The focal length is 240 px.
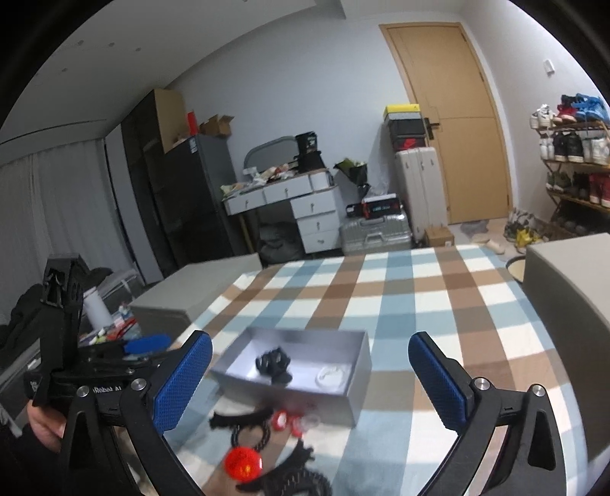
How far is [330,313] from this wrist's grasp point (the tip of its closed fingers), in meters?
0.31

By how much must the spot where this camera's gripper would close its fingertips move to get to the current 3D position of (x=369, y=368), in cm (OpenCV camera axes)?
(7.0, 9.1, 13.5)

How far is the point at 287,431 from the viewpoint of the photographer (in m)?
0.22

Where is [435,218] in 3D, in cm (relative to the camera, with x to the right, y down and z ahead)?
(89.9, -33.7, 151.5)

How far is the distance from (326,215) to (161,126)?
6.662ft

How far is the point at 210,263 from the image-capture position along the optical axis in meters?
0.85

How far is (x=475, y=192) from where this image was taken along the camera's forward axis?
1768mm

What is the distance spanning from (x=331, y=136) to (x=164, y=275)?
2.54m

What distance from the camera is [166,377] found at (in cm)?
6.6

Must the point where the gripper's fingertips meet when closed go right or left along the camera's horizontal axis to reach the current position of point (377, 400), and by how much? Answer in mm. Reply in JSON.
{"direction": "right", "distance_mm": 74}

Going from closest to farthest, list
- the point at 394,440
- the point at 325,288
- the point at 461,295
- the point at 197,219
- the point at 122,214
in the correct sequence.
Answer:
the point at 394,440 → the point at 461,295 → the point at 325,288 → the point at 197,219 → the point at 122,214

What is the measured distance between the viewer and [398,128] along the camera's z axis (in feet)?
4.70

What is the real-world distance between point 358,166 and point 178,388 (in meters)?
1.93

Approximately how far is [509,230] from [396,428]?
184.0 centimetres

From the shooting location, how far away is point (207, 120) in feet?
6.43

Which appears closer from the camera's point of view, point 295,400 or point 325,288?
point 295,400

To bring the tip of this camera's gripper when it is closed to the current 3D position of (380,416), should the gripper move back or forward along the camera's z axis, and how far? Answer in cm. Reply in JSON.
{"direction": "forward", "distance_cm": 8.0}

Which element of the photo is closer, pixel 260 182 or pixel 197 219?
pixel 260 182

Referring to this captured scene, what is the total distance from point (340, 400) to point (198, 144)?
2227mm

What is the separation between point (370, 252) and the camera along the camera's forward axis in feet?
5.03

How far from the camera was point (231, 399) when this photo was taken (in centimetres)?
27.2

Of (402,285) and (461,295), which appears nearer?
(461,295)

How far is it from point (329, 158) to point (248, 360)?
2.04 m

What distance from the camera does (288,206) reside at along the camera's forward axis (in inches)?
87.80

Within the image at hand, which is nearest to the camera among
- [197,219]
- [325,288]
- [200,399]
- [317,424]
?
[317,424]

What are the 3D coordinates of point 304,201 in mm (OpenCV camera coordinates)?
(-55, -487, 1767)

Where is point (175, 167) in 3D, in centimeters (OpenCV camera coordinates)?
(-132.8, -94.8, 188.4)
